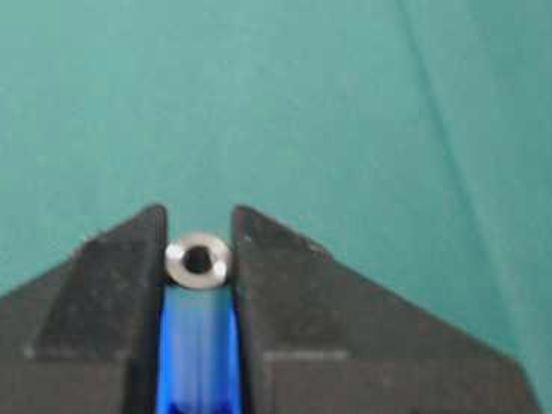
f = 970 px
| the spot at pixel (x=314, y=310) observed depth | 11.0 centimeters |
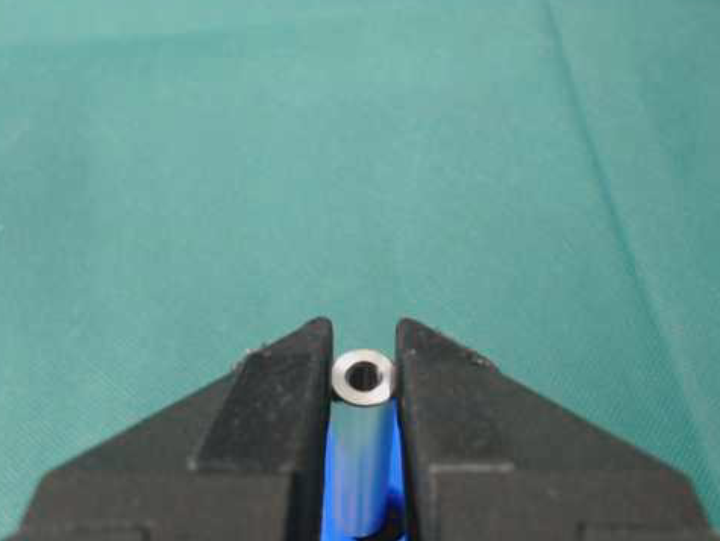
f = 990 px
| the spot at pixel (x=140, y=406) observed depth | 26.1 centimeters |
